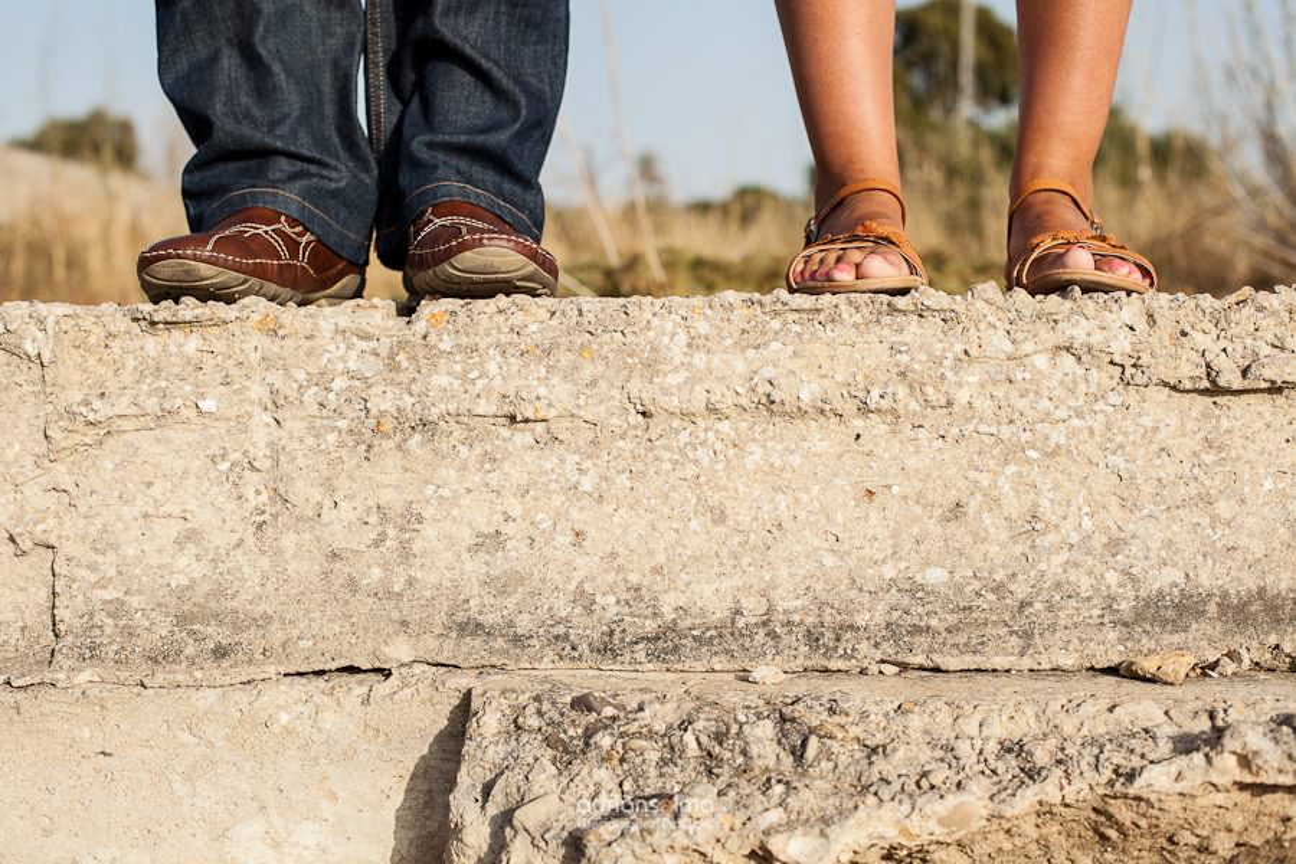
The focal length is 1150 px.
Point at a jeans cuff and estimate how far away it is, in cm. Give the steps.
Position in the image: (451, 193)
Edge pixels: (379, 231), (542, 203)
Size in pixels = sqrt((542 - 379)^2 + (231 - 203)^2) = 165 px
True size: about 13.1 cm
Depth = focal length * true size / size in pixels = 1150 * 13.1 / 165 = 91.3 cm
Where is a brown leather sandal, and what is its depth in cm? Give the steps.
Position in the image: (1066, 242)
Edge pixels: (1008, 222), (1155, 288)
Size in pixels = sqrt((1155 - 1008)^2 + (288 - 222)^2) = 161 px
True size: about 11.5 cm
Depth = focal length * true size / size in pixels = 1150 * 11.5 / 161 = 82.1 cm
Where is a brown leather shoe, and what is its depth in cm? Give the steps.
Position in the image: (251, 262)
Edge pixels: (138, 262), (363, 271)
Size in pixels = sqrt((363 - 138)^2 + (271 - 262)^2) = 225 px
True size: about 16.5 cm
Depth = focal length * true size / size in pixels = 1150 * 16.5 / 225 = 84.3 cm
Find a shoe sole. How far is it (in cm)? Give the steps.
Position in the image: (232, 285)
Edge pixels: (140, 277), (359, 294)
Size in pixels = sqrt((359 - 140)^2 + (294 - 277)^2) = 220 px
True size: about 15.5 cm
Depth = focal length * true size / size in pixels = 1150 * 15.5 / 220 = 81.0 cm
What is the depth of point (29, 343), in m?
0.784
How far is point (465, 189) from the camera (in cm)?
89.0
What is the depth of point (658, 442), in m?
0.784
